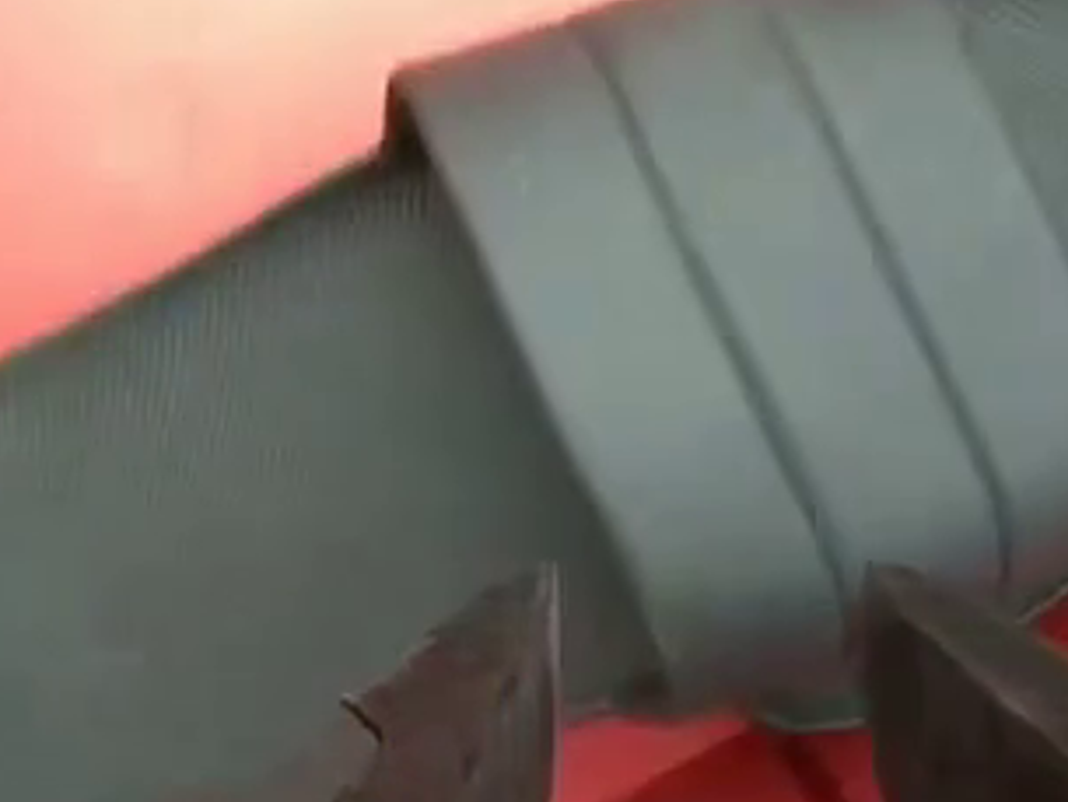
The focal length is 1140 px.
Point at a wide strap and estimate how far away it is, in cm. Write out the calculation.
Pixel: (782, 278)
Opposite edges: (553, 415), (1031, 189)
Span in pixels = sqrt((1031 - 553)^2 + (415 - 189)^2) = 529 px
Actual span ≈ 6.3 cm
Depth = focal length * actual span / span in pixels = 1140 * 6.3 / 529 = 13.6 cm
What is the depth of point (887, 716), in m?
0.096
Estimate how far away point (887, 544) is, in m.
0.135
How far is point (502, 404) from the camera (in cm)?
15.6
